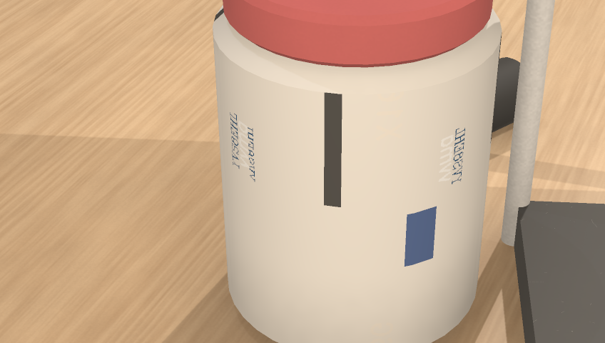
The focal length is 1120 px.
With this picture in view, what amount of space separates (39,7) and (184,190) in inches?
7.35

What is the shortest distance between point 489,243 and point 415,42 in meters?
0.131

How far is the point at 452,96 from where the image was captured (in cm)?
30.0

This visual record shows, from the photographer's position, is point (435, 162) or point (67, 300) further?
point (67, 300)

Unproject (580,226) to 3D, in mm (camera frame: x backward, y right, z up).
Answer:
(-379, 94, -19)

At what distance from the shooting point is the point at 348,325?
335 mm

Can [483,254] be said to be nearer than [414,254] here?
No

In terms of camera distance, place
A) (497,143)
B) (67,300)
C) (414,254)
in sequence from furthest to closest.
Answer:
(497,143) > (67,300) > (414,254)

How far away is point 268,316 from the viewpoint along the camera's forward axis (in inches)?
13.62

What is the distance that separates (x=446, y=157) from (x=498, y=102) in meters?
0.142

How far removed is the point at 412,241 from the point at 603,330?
67 millimetres

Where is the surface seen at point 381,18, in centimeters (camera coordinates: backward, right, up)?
(-28.4, 2.0, 3.9)

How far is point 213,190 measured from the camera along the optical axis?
1.409ft

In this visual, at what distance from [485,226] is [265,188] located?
0.120 m

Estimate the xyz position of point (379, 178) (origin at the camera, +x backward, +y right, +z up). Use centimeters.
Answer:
(-30.6, 2.1, -0.2)

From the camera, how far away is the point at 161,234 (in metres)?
0.407

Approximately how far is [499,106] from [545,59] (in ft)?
0.290

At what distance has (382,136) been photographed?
298 mm

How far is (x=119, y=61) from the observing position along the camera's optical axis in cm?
51.8

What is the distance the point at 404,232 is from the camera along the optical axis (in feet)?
1.043

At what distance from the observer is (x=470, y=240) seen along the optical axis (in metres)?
0.340

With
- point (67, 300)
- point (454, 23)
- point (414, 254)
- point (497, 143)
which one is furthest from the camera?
point (497, 143)
